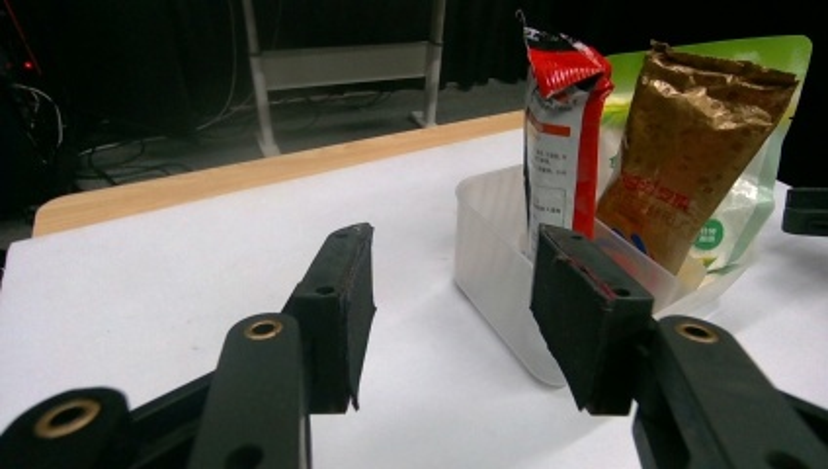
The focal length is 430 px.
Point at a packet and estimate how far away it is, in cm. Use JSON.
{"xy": [711, 102], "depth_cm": 26.4}
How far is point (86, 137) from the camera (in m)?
1.668
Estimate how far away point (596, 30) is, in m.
1.347
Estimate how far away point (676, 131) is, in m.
0.277
